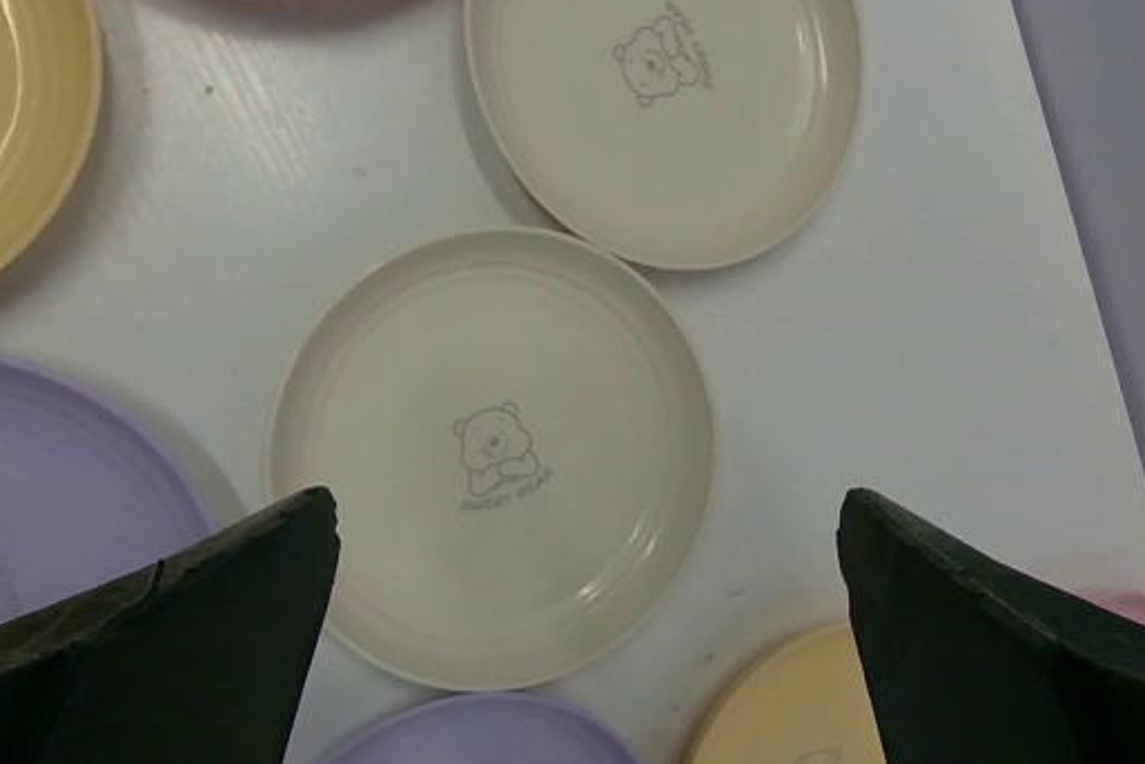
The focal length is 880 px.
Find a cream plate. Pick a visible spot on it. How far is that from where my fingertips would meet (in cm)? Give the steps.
Where the fingertips would meet: pixel (583, 508), depth: about 14.9 cm
Cream plate: pixel (491, 453), depth: about 38.8 cm
Forward = object depth - fingertip depth = 38.8 - 14.9 = 23.9 cm
Right of the fingertips: about -5.0 cm
Down from the fingertips: about 0.5 cm
Total distance = sqrt(forward^2 + right^2 + down^2) = sqrt(23.9^2 + (-5.0)^2 + 0.5^2) = 24.4 cm
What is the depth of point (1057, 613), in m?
0.090
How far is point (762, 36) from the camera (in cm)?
42.5
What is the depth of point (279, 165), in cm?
34.8
